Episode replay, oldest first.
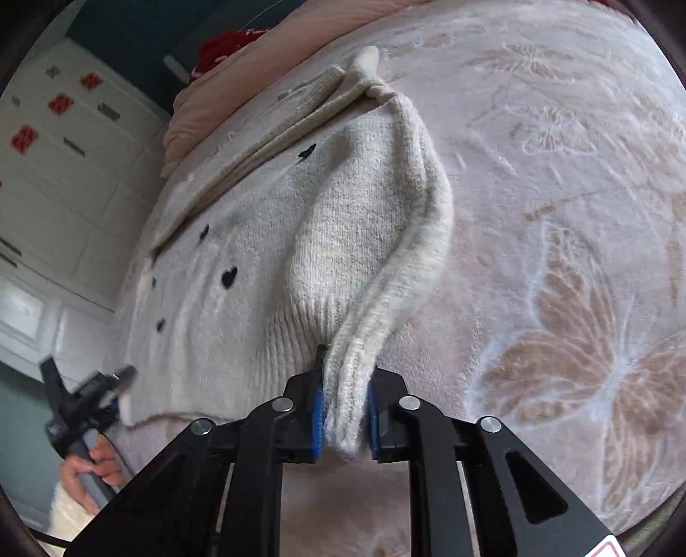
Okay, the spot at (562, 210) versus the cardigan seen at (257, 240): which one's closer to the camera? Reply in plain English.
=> In this photo, of the spot at (562, 210) and the cardigan seen at (257, 240), the one closer to the camera is the spot at (562, 210).
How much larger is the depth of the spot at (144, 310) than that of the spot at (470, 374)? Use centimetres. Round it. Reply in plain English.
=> Compared with the spot at (470, 374), the spot at (144, 310) is farther from the lens by 23 cm.
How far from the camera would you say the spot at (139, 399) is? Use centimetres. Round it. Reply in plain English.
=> The distance from the camera to the spot at (139, 399) is 22 cm.
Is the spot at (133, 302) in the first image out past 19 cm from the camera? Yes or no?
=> Yes
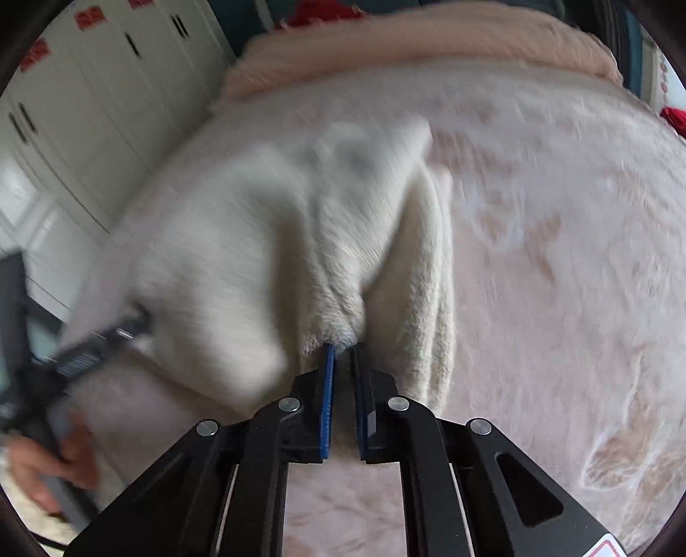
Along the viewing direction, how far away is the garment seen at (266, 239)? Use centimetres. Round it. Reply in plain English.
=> From where the picture was taken, the garment seen at (266, 239) is about 16 cm away.
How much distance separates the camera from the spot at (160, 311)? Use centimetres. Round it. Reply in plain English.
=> The spot at (160, 311) sits 15 cm from the camera.
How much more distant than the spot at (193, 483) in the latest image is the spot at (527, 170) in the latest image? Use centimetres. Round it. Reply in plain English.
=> The depth offset of the spot at (527, 170) in the latest image relative to the spot at (193, 483) in the latest image is 17 cm.
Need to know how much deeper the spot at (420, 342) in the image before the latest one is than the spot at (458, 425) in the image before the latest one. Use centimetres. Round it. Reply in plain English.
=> From the camera, the spot at (420, 342) in the image before the latest one is more distant than the spot at (458, 425) in the image before the latest one by 4 cm.
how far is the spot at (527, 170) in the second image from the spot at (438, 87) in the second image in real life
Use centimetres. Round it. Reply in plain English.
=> Straight-line distance, the spot at (438, 87) in the second image to the spot at (527, 170) in the second image: 34 cm.
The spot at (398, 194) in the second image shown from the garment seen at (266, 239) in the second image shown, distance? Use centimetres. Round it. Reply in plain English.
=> From the spot at (398, 194) in the second image shown to the garment seen at (266, 239) in the second image shown it is 8 cm.
